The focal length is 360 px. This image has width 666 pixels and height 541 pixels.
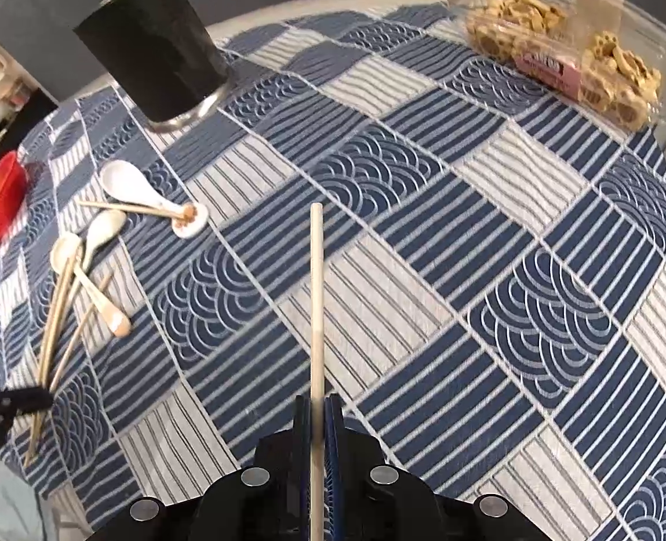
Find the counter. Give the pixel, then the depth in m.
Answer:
[542,293], 0.178 m

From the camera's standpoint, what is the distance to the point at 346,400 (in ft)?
0.584

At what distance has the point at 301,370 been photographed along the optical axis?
0.191m

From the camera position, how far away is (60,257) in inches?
11.12

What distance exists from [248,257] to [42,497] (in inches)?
11.21

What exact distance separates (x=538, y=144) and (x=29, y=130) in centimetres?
90.5

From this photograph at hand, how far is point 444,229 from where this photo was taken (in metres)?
0.208

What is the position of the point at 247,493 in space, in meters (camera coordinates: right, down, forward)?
(-0.018, 0.048, 0.065)

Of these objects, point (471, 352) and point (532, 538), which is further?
point (471, 352)

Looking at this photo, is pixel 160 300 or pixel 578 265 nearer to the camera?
pixel 578 265

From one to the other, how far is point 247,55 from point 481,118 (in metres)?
0.286

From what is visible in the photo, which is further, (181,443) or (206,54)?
(206,54)

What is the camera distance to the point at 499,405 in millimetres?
158

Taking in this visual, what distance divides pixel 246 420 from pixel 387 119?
236 millimetres

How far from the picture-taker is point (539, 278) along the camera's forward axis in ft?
0.597

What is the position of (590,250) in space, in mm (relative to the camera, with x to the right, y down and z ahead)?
(161, -18, 181)

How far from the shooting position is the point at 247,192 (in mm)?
260

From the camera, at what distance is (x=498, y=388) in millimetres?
162

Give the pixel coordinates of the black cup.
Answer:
(154,72)
